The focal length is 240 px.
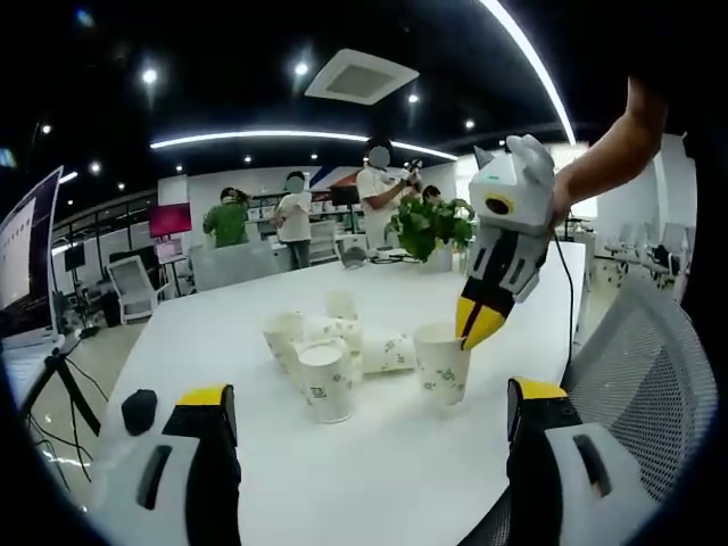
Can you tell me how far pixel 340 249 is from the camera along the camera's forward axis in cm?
349.8

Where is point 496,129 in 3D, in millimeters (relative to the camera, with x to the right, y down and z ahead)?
(2773, -3114, 4026)

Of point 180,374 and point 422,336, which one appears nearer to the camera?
point 422,336

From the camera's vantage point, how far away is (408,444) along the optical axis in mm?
210

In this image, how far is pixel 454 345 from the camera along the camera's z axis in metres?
0.217

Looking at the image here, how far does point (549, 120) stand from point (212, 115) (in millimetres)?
5966

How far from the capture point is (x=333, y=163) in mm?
6026

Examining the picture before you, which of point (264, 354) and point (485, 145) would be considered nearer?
point (264, 354)

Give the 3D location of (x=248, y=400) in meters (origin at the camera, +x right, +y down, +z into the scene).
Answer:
(-0.180, 0.192, 0.287)

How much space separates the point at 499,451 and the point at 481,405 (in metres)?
0.078

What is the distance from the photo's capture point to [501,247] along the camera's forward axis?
0.221 metres

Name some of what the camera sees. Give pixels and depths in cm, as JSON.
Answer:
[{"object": "potted plant", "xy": [430, 225], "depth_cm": 83.3}, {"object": "white table", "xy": [375, 478], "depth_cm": 16.9}]

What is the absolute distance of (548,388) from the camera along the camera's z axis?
7.3 cm

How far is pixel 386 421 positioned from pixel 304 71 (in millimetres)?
3272

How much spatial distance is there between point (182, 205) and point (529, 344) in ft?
10.967

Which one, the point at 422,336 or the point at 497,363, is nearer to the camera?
the point at 422,336

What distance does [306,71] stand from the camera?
81.72 inches

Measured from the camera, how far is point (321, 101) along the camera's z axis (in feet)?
9.559
